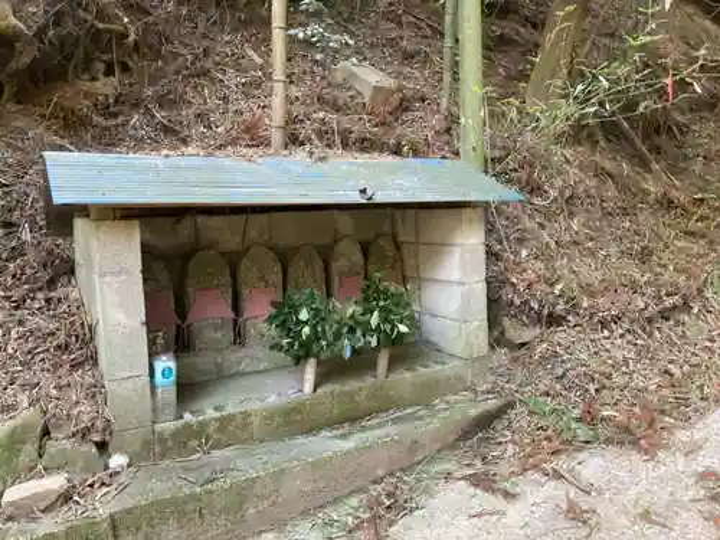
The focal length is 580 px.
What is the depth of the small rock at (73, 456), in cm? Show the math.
Edge pixels: (42, 455), (105, 464)
Real size ≈ 32.7 cm
Size in the image = √((105 − 42)² + (464 − 455)²) = 64 px
Distance from the camera = focal length × real size ÷ size in the image = 580 × 32.7 ÷ 64 = 296.3 cm
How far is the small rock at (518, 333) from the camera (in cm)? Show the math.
Edge pixels: (502, 321), (539, 334)
Real size ≈ 31.7 cm
Size in the image = √((539 − 502)² + (334 − 321)²) = 39 px
Distance from the camera = focal length × real size ÷ size in the image = 580 × 31.7 ÷ 39 = 471.4 cm
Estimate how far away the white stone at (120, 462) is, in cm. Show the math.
Edge pixels: (108, 462), (129, 462)
Real size ≈ 11.4 cm
Size in the image = 129 − 108 = 21 px
Distance from the camera = focal length × real size ÷ size in the image = 580 × 11.4 ÷ 21 = 314.9 cm
